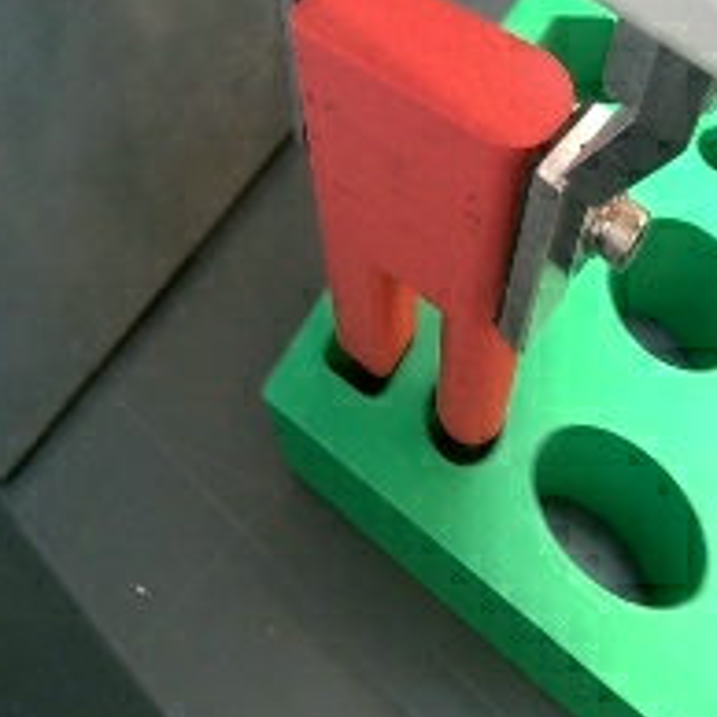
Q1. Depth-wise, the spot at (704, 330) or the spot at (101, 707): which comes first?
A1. The spot at (101, 707).

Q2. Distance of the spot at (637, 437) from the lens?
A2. 192 millimeters.

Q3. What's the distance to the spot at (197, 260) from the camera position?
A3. 301 millimeters.

